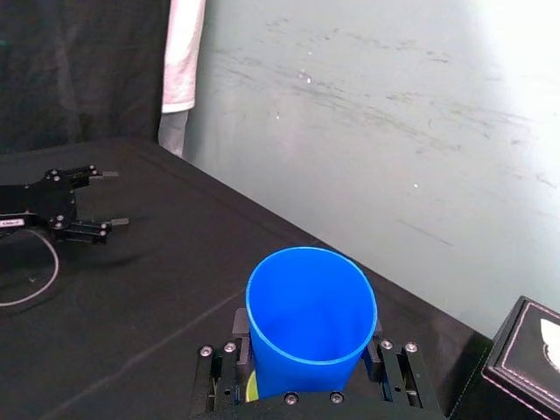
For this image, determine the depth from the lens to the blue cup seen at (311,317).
Somewhere near 7.5 in.
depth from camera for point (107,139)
32.3 in from the camera.
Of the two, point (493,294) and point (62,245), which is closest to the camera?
Point (62,245) is closer to the camera.
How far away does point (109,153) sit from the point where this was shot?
Close to 29.7 in.
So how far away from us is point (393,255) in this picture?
Estimated at 31.2 in.
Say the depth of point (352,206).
32.8 in from the camera.
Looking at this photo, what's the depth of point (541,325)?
Roughly 12.7 in from the viewpoint.
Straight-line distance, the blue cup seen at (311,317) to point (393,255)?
About 25.5 in.
